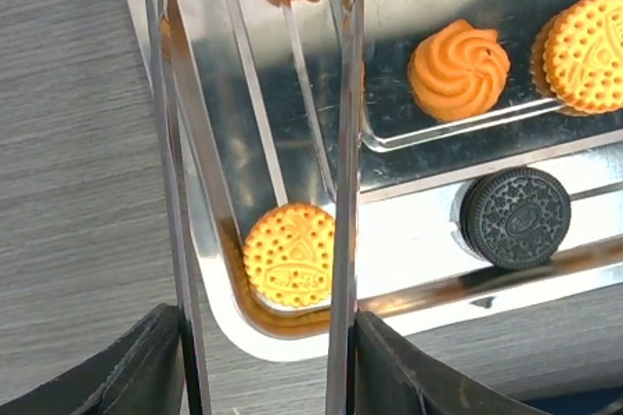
The breadth of the orange swirl cookie at (460, 68) is about 1.6 inches.
The real-world distance between the tray at (254, 51) and the orange swirl cookie at (460, 68) is approximately 3.5 inches.
